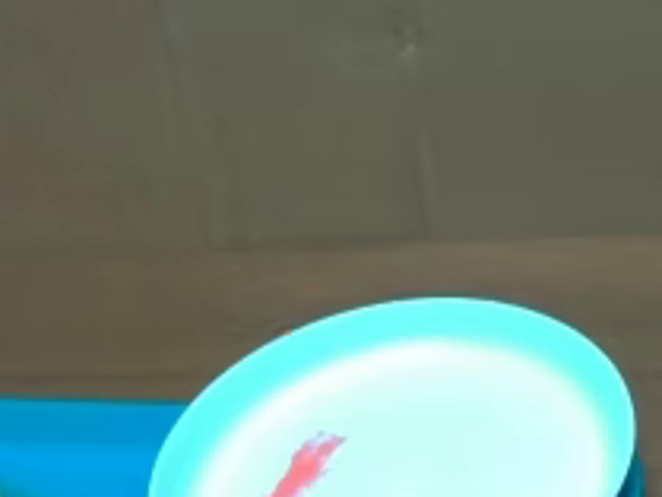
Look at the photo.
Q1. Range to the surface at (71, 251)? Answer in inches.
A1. Close to 28.8 inches.

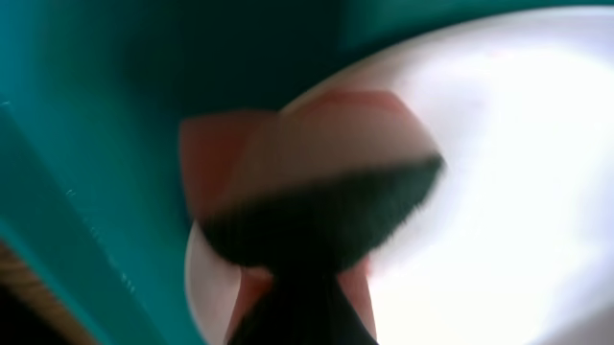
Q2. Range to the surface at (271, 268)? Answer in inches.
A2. Close to 3.4 inches.

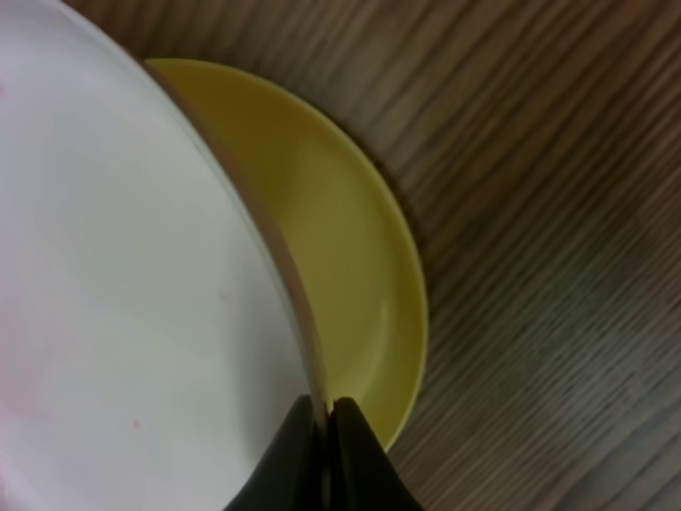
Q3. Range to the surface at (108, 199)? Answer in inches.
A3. Close to 4.3 inches.

